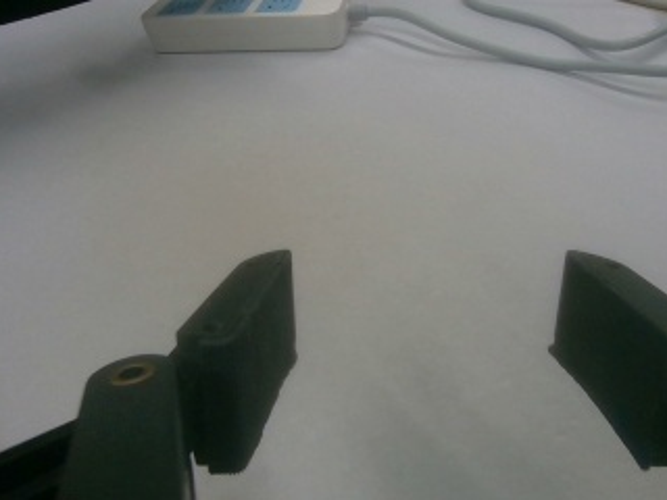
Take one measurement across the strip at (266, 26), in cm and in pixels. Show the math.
Actual size: about 16.1 cm
Endpoints: (144, 26), (347, 26)
Size in the image = 347 - 144 = 203 px
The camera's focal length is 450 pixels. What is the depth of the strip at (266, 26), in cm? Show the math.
Distance = focal length * actual size / size in the image = 450 * 16.1 / 203 = 35.7 cm
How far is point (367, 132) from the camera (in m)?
0.284
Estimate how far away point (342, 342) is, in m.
0.191
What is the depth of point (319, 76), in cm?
33.2
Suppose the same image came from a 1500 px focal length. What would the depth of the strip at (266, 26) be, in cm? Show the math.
Distance = focal length * actual size / size in the image = 1500 * 16.1 / 203 = 119.0 cm
